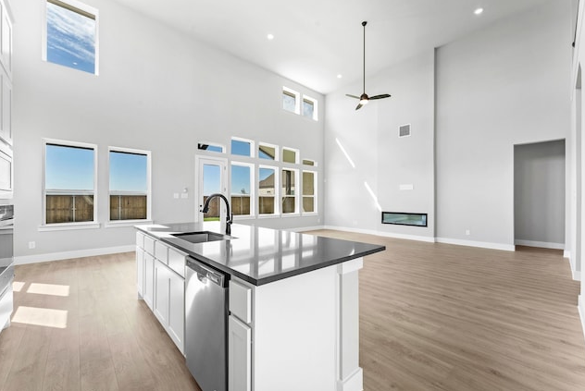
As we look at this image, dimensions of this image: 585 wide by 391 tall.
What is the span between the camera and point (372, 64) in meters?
7.78

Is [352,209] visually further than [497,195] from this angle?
Yes

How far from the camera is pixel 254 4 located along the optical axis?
531cm

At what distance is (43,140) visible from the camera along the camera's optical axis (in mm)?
4606

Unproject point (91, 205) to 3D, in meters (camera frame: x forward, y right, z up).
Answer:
(5.12, -3.91, -0.20)

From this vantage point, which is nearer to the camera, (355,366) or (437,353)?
(355,366)

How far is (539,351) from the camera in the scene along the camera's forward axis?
6.41 feet

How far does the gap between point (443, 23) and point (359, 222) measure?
18.6 ft

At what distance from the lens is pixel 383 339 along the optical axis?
2.12 metres

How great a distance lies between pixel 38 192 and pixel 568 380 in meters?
6.88

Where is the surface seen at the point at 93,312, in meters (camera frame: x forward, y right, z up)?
(2.65, -1.99, -1.18)

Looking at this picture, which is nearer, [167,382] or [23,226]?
[167,382]

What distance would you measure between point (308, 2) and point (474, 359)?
616 cm

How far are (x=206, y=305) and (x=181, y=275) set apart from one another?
17.0 inches

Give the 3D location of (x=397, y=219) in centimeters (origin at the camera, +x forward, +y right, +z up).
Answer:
(769, 307, -70)

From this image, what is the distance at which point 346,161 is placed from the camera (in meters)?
9.19

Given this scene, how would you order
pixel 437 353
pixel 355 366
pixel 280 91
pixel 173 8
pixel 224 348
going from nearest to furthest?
1. pixel 224 348
2. pixel 355 366
3. pixel 437 353
4. pixel 173 8
5. pixel 280 91

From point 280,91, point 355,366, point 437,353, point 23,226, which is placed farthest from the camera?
point 280,91

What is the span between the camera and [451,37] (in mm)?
6536

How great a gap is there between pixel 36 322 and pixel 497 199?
796 cm

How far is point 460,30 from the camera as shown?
6250 mm

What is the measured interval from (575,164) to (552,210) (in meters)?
3.36

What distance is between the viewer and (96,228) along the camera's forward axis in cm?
511
